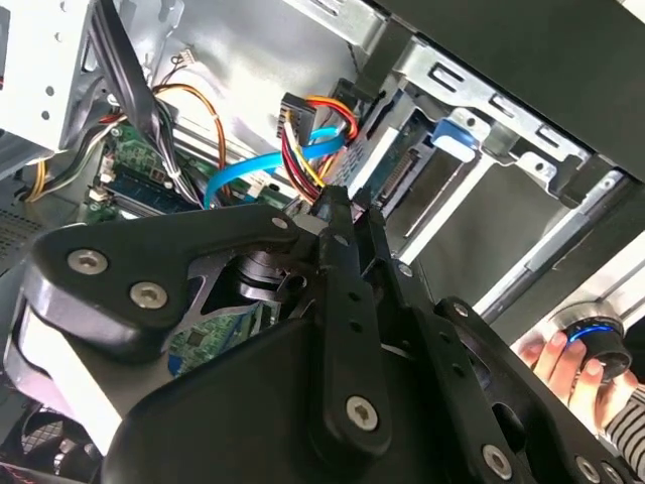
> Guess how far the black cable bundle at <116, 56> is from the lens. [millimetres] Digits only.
170
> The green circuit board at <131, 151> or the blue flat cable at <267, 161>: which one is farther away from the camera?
green circuit board
